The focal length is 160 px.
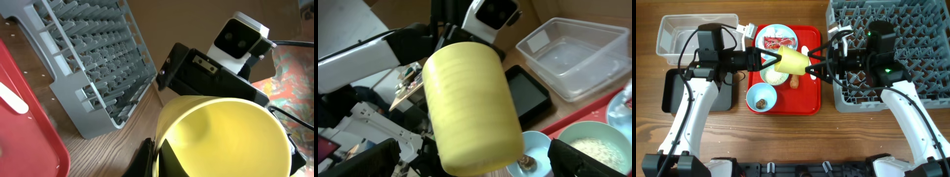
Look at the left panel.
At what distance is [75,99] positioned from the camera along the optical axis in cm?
36.2

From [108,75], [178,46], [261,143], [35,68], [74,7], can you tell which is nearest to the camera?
[261,143]

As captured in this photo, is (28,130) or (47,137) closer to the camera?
(28,130)

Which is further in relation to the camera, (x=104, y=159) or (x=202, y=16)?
(x=202, y=16)

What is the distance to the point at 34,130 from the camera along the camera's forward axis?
304 mm

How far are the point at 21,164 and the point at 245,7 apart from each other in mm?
957

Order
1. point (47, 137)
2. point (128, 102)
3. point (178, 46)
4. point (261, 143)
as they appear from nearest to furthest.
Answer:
point (261, 143)
point (178, 46)
point (47, 137)
point (128, 102)

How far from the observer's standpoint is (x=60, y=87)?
356 millimetres

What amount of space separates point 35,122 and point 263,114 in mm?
375

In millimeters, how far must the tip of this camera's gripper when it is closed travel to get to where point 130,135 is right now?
527

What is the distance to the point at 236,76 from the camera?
0.196 m

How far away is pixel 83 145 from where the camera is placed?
1.299 feet

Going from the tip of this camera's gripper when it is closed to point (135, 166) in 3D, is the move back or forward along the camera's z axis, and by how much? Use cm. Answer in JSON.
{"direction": "back", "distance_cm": 3.4}

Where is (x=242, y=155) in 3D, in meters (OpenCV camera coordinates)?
(0.064, 0.050, 0.118)

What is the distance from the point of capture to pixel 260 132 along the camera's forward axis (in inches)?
4.07

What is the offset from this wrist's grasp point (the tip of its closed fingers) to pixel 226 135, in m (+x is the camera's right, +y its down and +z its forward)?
(0.059, 0.005, 0.037)

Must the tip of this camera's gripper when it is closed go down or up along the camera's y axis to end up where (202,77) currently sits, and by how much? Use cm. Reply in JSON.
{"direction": "up", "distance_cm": 4.9}

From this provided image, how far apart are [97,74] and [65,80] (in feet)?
0.487

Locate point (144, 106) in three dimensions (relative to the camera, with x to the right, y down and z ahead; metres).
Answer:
(-0.064, 0.084, 0.771)

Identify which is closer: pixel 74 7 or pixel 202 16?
pixel 74 7

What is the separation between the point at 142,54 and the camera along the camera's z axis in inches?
31.52

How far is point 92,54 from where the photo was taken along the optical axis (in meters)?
0.507

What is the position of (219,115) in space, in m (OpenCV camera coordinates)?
(0.052, 0.023, 0.134)

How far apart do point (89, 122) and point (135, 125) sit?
0.293 metres

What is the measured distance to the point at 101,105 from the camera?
365mm

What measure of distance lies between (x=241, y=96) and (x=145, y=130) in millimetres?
566

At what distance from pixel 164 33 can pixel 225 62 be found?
736 mm
